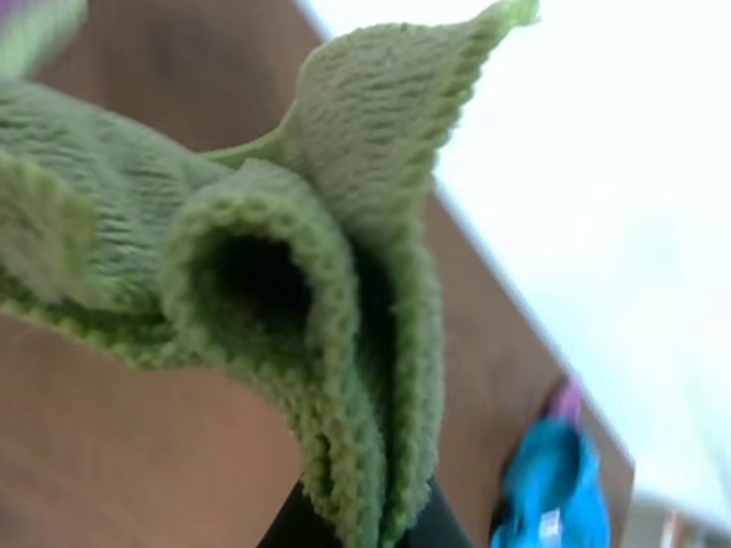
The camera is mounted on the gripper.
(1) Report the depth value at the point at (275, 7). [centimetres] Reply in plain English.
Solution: Depth: 36.0 cm.
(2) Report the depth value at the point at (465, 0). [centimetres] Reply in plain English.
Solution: Depth: 36.2 cm.
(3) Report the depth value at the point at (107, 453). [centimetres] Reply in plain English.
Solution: Depth: 28.6 cm.
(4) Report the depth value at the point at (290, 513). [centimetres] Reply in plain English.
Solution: Depth: 6.7 cm.
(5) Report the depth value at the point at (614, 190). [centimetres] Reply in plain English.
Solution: Depth: 45.5 cm.
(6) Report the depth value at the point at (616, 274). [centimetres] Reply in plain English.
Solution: Depth: 54.3 cm.
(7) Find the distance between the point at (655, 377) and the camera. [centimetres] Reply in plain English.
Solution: Roughly 68.6 cm.
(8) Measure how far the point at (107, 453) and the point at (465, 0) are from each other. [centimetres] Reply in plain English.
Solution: It comes to 34.8 cm.
